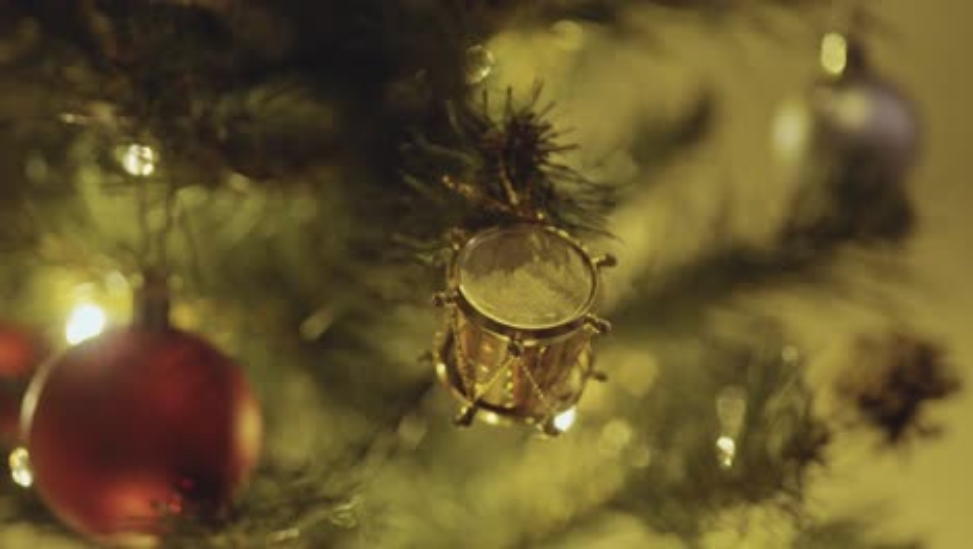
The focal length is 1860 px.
What's the distance to the drum ornament rim from the camera position?
Answer:
13.6 inches
What's the distance to the gold drum ornament at (520, 325) from the camera position?
Answer:
13.7 inches
What's the distance to the point at (25, 59) from the camera position?
Answer:
17.1 inches
